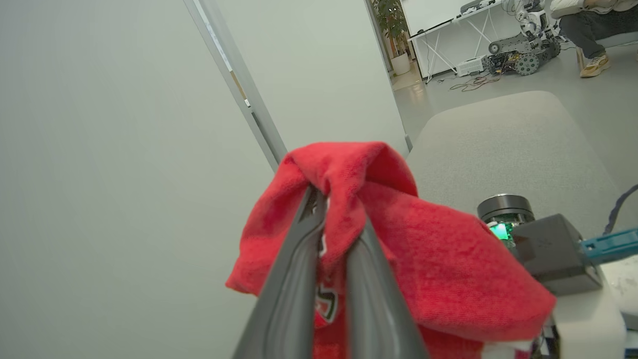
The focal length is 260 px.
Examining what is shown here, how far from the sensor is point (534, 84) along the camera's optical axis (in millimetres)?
2060

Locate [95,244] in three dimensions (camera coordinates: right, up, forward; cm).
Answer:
(-38.6, -11.4, 43.6)

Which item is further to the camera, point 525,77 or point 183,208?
point 525,77

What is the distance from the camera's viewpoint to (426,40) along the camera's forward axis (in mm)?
3483

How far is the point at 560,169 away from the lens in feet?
1.837

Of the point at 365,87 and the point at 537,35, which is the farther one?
the point at 537,35

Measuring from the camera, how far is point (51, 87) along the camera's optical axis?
40.5 cm

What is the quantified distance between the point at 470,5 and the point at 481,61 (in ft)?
2.497

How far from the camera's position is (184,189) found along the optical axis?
1.848 feet

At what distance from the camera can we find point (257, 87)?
74.1 cm

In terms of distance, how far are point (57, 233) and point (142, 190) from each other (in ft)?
0.465

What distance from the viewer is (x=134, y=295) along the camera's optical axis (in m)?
0.473

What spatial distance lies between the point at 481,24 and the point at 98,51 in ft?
12.729

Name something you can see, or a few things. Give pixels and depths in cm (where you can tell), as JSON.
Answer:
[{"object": "garment", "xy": [448, 262]}, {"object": "small wheeled machine", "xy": [527, 41], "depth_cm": 231.0}, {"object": "seat", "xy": [511, 141], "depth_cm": 74.3}, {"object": "seated person", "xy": [595, 20], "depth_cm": 153.5}]

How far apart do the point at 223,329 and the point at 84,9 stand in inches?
28.30

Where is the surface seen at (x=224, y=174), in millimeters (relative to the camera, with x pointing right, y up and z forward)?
(-234, 13, 641)

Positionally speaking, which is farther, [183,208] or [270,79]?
[270,79]

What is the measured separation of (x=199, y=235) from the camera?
1.894 ft
